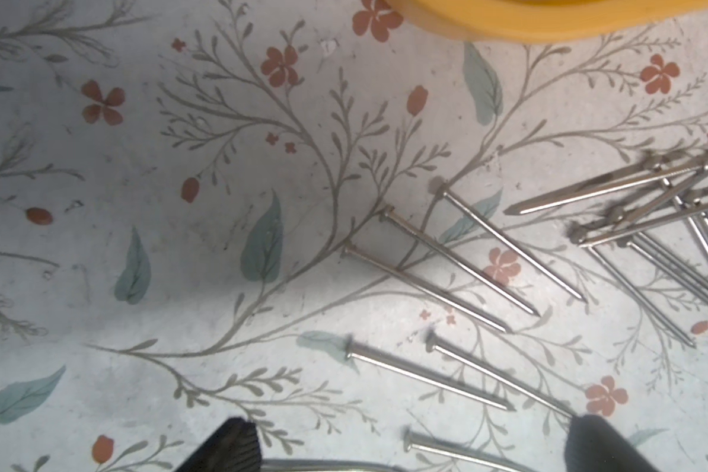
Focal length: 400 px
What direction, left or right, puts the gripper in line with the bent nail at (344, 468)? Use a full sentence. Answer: Relative to my fingers, the bent nail at (344, 468) is on my left.
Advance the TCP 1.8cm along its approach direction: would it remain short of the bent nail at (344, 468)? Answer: Yes
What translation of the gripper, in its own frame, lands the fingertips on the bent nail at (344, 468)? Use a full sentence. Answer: In the end effector's own frame, reaching the bent nail at (344, 468) takes a move of 2.6cm to the left, 7.2cm down and 3.8cm forward.
